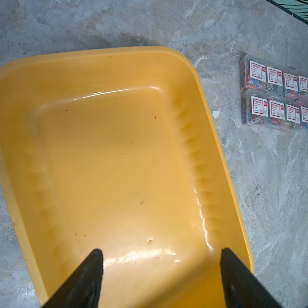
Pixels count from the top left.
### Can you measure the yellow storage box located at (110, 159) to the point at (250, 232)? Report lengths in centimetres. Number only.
31.0

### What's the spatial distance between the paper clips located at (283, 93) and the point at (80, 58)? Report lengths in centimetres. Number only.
43.6

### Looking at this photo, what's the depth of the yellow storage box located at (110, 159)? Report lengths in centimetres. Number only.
26.4

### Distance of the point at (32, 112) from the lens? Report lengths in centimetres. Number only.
23.3

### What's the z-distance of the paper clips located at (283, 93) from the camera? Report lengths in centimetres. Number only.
39.7

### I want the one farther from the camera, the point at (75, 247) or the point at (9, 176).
point at (75, 247)

